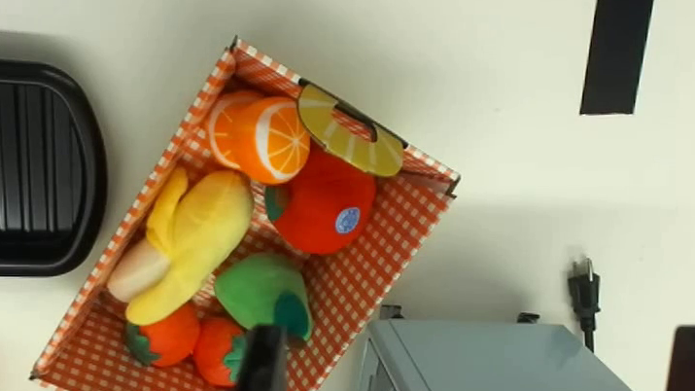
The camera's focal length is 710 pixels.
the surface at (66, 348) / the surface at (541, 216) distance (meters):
0.395
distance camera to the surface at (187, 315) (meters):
0.522
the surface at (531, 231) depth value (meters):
0.616
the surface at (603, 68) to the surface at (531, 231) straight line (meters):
0.144
